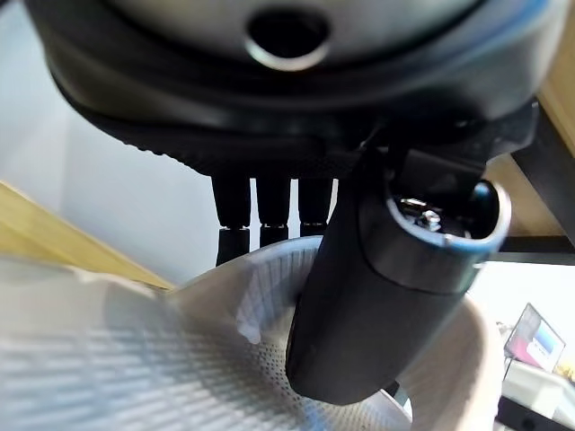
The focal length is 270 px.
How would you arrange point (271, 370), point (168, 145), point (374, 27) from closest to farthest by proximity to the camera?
1. point (374, 27)
2. point (168, 145)
3. point (271, 370)

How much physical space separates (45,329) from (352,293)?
0.059 metres

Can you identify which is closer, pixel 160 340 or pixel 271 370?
pixel 160 340

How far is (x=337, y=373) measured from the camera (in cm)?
7.6

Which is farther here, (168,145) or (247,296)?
(247,296)

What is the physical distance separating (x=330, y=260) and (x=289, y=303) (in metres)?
0.043

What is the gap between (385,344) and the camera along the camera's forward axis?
6.7 cm

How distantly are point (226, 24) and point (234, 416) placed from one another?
3.22 inches

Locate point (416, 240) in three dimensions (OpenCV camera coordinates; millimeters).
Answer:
(21, 3, 50)

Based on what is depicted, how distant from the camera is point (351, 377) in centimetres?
7.6

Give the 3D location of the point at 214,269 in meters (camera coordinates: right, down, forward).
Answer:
(-0.027, 0.014, 0.085)

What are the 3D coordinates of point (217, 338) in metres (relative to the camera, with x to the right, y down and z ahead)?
(-0.025, 0.034, 0.083)

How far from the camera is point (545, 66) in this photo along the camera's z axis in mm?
45

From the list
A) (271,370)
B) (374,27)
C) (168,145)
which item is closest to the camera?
(374,27)

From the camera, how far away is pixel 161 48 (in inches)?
1.75

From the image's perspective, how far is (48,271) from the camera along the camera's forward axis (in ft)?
0.191

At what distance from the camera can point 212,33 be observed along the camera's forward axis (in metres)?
0.042

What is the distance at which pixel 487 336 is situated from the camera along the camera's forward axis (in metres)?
0.082

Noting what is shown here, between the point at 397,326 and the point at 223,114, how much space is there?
0.192 ft

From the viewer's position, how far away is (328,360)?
0.243 feet

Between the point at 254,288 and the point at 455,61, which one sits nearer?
the point at 455,61

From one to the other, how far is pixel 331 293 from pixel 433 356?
0.054m

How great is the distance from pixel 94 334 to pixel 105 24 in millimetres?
56
